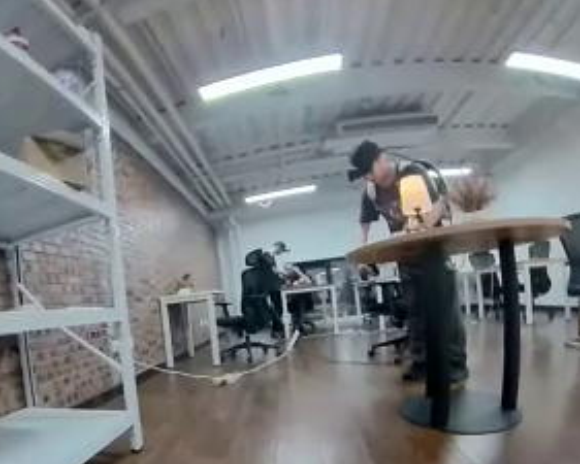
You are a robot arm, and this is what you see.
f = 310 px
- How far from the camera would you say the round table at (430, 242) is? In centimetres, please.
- 112.8 centimetres
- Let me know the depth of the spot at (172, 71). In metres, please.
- 2.944 metres
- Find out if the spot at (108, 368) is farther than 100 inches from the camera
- no
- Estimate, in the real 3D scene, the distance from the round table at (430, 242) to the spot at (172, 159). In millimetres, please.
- 3667 millimetres
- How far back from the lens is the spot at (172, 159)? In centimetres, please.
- 405.6 centimetres
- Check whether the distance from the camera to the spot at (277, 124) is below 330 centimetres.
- no
